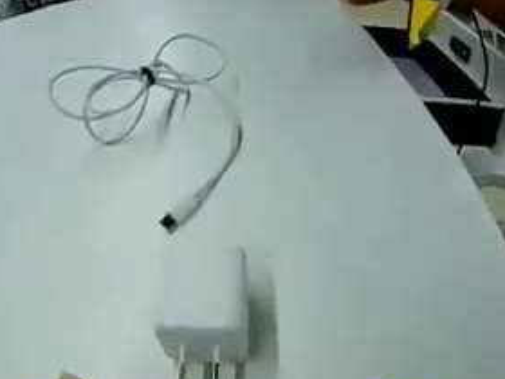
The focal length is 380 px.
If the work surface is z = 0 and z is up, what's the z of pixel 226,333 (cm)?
about 3.1 centimetres
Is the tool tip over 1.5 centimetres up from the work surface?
yes
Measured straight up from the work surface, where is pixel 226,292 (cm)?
about 3.4 centimetres
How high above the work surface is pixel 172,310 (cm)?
about 3.4 centimetres
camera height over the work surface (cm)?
about 15.6 centimetres
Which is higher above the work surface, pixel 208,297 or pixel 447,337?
pixel 208,297
